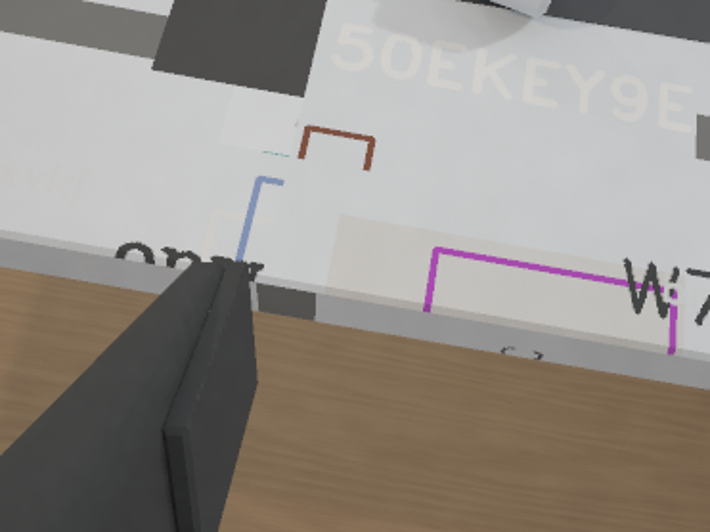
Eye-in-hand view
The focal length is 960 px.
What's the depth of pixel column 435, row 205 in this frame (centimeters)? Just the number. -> 32.1
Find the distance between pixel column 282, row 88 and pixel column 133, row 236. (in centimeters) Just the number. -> 7.4
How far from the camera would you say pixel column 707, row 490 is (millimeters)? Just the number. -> 1107
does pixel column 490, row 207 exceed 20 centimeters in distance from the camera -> Yep.
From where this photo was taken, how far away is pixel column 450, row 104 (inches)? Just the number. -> 13.3
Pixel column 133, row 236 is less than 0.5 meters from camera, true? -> Yep.
